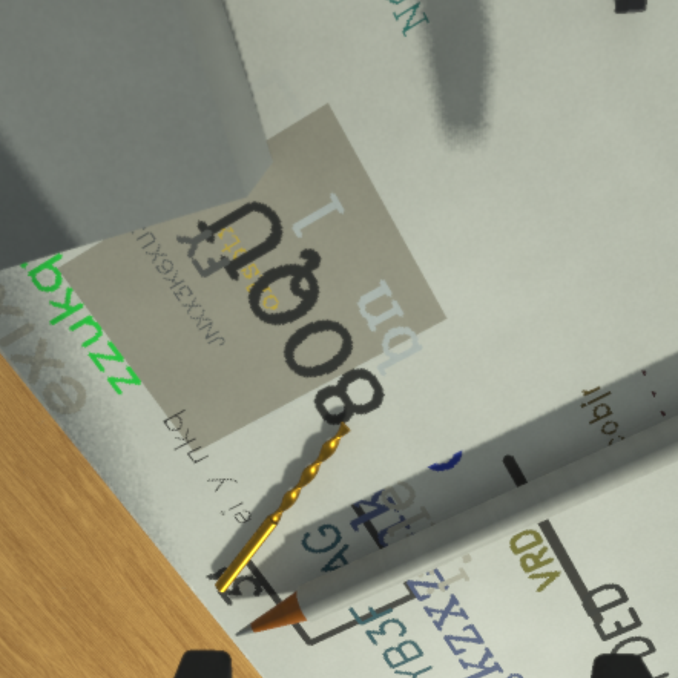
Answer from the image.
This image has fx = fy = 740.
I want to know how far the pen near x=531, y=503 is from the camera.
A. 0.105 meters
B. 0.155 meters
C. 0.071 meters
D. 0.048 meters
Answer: B
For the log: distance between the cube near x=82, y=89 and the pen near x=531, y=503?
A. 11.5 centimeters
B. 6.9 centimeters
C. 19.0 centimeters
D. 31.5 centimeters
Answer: A
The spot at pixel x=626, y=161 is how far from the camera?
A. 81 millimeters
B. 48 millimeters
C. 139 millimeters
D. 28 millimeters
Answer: C
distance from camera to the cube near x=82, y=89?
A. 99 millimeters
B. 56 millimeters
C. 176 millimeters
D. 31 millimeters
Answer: A
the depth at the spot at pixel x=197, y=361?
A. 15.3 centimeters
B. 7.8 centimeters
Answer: A
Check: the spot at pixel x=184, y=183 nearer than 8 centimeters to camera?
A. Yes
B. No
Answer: B
